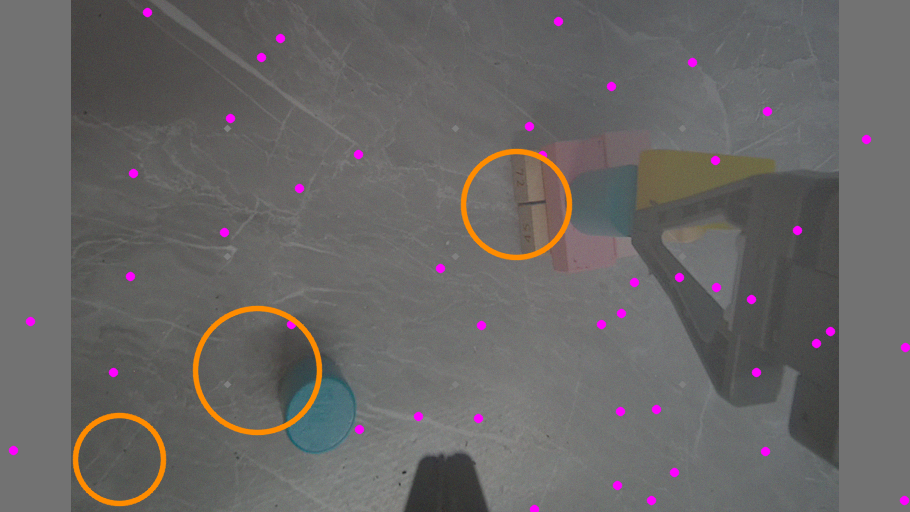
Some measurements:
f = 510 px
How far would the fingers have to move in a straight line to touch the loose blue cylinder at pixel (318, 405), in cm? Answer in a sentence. Distance is 12.3 cm.
